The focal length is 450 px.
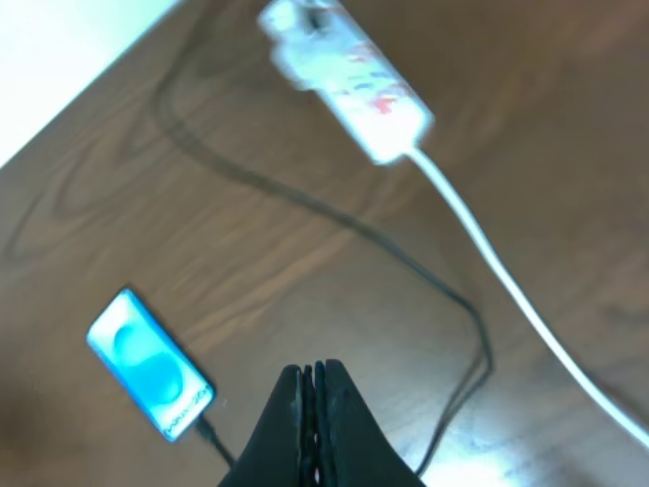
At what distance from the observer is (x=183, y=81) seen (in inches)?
19.82

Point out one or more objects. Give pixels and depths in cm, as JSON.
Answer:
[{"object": "phone", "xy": [150, 365], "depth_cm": 46.9}]

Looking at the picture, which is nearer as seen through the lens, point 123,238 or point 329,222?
point 329,222

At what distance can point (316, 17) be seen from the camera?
1.354 feet

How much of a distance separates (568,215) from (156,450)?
47.2 cm

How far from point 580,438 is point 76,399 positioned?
0.511 meters

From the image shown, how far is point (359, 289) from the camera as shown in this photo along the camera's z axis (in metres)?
0.442

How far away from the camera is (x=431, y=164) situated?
43.3 centimetres

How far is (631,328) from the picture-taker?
39.4 centimetres

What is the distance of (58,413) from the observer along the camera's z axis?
0.494 metres

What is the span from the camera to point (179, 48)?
0.509 metres

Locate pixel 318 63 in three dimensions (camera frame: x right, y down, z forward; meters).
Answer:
(-0.006, -0.167, 0.414)

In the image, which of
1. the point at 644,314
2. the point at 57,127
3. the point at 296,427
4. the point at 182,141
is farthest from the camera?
the point at 57,127

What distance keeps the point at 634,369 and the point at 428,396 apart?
17.2cm

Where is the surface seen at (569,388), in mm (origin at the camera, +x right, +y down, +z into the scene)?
(213, 126, 399)

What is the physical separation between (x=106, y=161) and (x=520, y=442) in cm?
52.1

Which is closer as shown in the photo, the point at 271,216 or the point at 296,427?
the point at 296,427

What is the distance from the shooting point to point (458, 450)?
411mm
